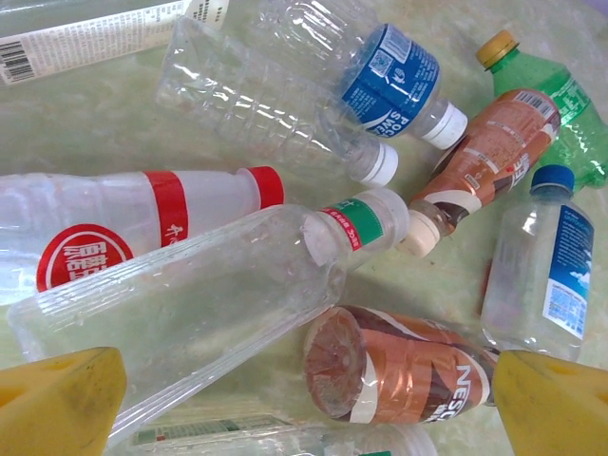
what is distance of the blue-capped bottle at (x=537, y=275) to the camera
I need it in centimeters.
26.0 cm.
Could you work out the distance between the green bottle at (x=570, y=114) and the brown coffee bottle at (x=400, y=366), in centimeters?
26.8 cm.
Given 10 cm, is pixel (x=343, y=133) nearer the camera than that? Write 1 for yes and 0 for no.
0
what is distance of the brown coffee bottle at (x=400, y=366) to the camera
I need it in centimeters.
18.0 cm.
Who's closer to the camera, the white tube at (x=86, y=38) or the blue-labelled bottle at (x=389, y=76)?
The white tube.
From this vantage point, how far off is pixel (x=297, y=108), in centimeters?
21.2 cm.
